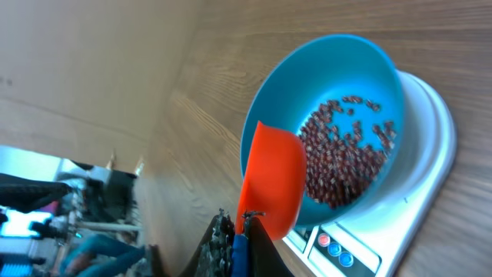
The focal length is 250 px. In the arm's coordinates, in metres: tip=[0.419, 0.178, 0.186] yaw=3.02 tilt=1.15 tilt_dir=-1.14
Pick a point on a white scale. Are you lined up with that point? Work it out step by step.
White scale: at (364, 241)
Spot straight below the gripper: (419, 248)
Error right in the image ≈ -0.036 m
Error up in the image ≈ 0.006 m
Image right, in the arm's axes = (cos(yaw), sin(yaw)) = (cos(3.02), sin(3.02)) = (-0.993, 0.121)
Image up, in the arm's axes = (-sin(yaw), cos(yaw)) = (-0.121, -0.993)
Move = error right × image right + error up × image up = -0.036 × (-0.993, 0.121) + 0.006 × (-0.121, -0.993) = (0.035, -0.010) m
New position = tip + move = (0.419, 0.178) + (0.035, -0.010) = (0.454, 0.168) m
Distance to move = √(0.035² + (-0.010)²) = 0.036 m
Lined up (within 0.02 m)? 0.036 ≥ 0.02, so no
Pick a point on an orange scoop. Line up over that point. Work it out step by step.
Orange scoop: at (272, 191)
Spot straight below the gripper: (419, 248)
Error right in the image ≈ -0.003 m
Error up in the image ≈ 0.019 m
Image right, in the arm's axes = (cos(yaw), sin(yaw)) = (cos(3.02), sin(3.02)) = (-0.993, 0.121)
Image up, in the arm's axes = (-sin(yaw), cos(yaw)) = (-0.121, -0.993)
Move = error right × image right + error up × image up = -0.003 × (-0.993, 0.121) + 0.019 × (-0.121, -0.993) = (0.001, -0.019) m
New position = tip + move = (0.419, 0.178) + (0.001, -0.019) = (0.420, 0.159) m
Distance to move = √(0.001² + (-0.019)²) = 0.019 m
Lined up before moving (within 0.02 m)? 0.019 < 0.02, so yes
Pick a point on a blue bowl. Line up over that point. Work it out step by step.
Blue bowl: at (339, 66)
Spot straight below the gripper: (419, 248)
Error right in the image ≈ -0.006 m
Error up in the image ≈ 0.161 m
Image right, in the arm's axes = (cos(yaw), sin(yaw)) = (cos(3.02), sin(3.02)) = (-0.993, 0.121)
Image up, in the arm's axes = (-sin(yaw), cos(yaw)) = (-0.121, -0.993)
Move = error right × image right + error up × image up = -0.006 × (-0.993, 0.121) + 0.161 × (-0.121, -0.993) = (-0.014, -0.161) m
New position = tip + move = (0.419, 0.178) + (-0.014, -0.161) = (0.405, 0.017) m
Distance to move = √((-0.014)² + (-0.161)²) = 0.162 m
Lined up before moving (within 0.02 m)? 0.162 ≥ 0.02, so no
